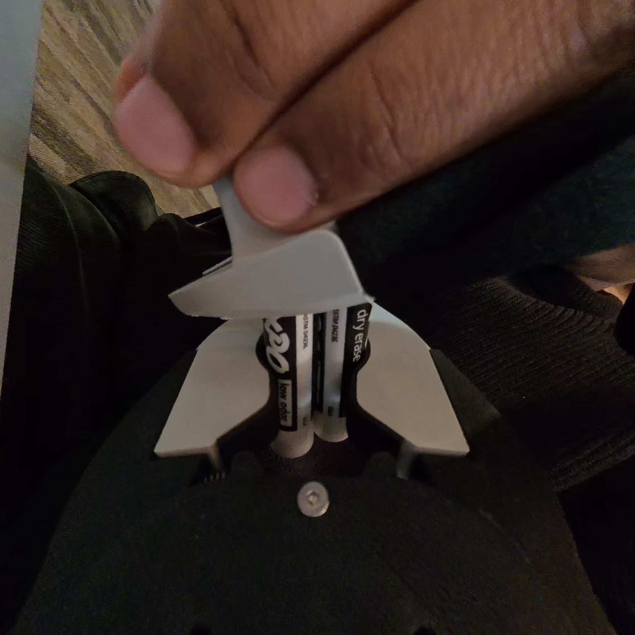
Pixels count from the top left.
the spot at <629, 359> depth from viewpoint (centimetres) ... 19.2
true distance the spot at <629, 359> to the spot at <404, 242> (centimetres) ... 26.1
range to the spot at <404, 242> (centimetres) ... 4.3
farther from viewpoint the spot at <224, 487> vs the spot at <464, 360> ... spot at <464, 360>
